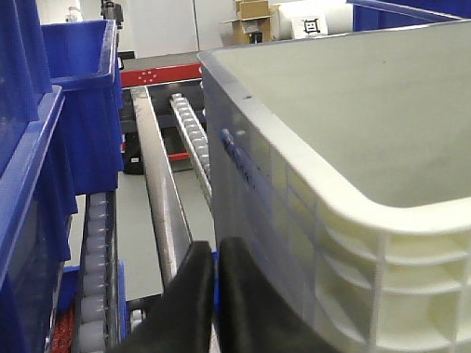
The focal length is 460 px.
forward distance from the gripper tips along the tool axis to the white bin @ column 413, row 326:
0.02 m
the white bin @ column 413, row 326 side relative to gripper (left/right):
right
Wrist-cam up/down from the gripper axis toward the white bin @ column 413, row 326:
down
